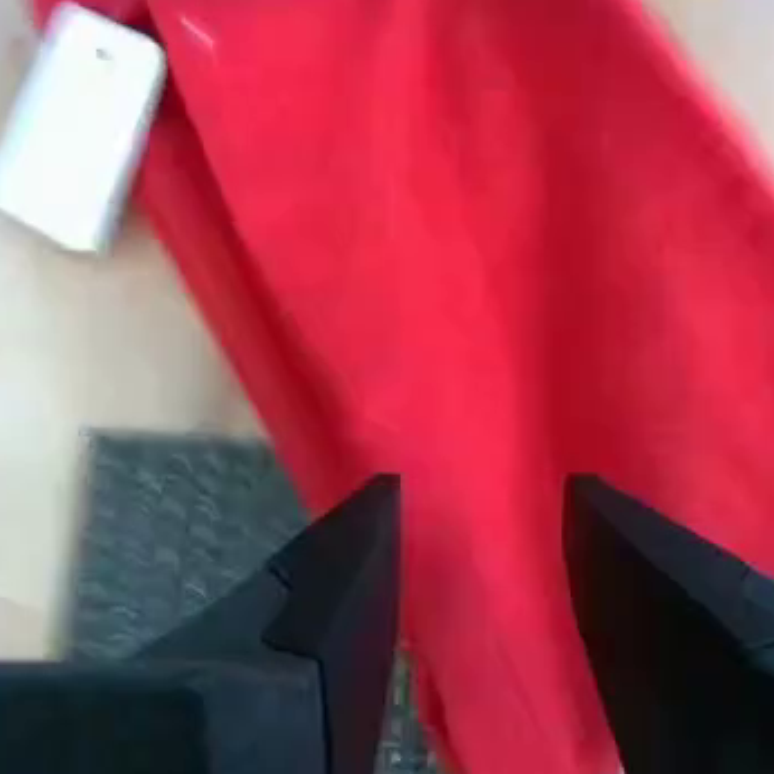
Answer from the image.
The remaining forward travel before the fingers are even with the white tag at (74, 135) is 10 centimeters.
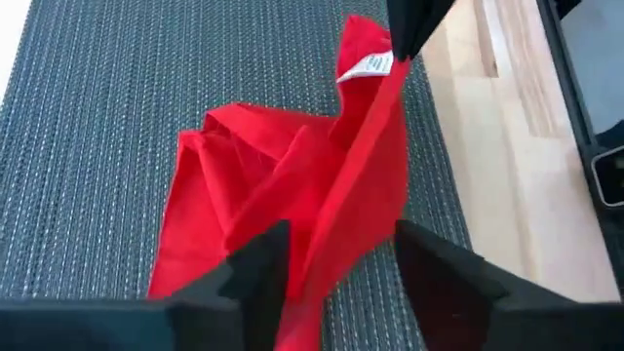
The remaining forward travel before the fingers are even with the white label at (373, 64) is 13 centimeters.
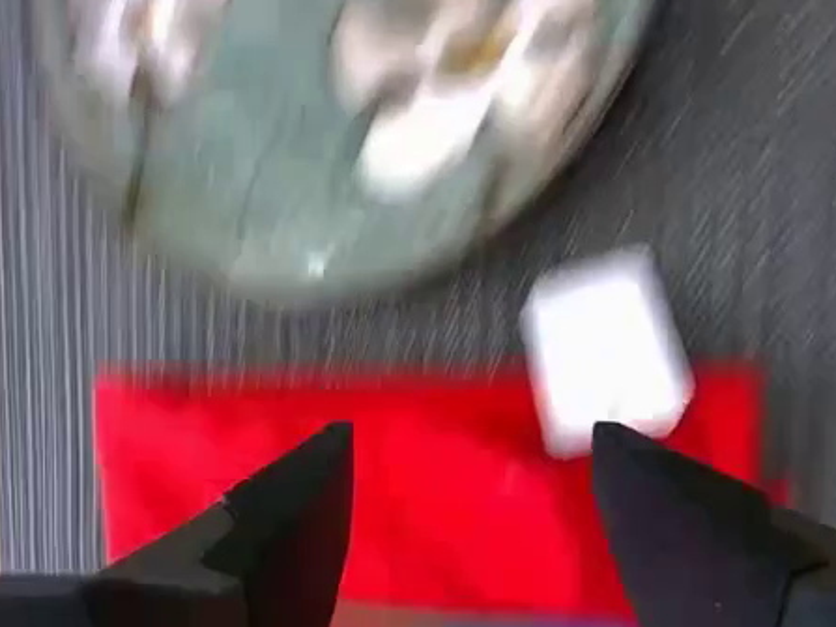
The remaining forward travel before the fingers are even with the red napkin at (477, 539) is 6 centimeters.
